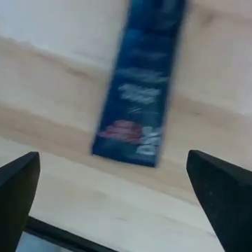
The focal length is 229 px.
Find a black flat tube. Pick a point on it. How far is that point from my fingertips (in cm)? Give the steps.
Where the fingertips would meet: at (119, 164), depth ≈ 10.9 cm
Black flat tube: at (144, 83), depth ≈ 11.6 cm
Ahead = object depth - fingertip depth = 11.6 - 10.9 = 0.7 cm
Right of the fingertips ≈ 1.3 cm
Down from the fingertips ≈ -4.0 cm
Distance = √(ahead² + right² + down²) = √(0.7² + 1.3² + (-4.0)²) = 4.3 cm
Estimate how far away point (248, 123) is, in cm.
13.2
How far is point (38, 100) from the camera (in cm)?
15.7
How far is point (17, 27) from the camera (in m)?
0.142
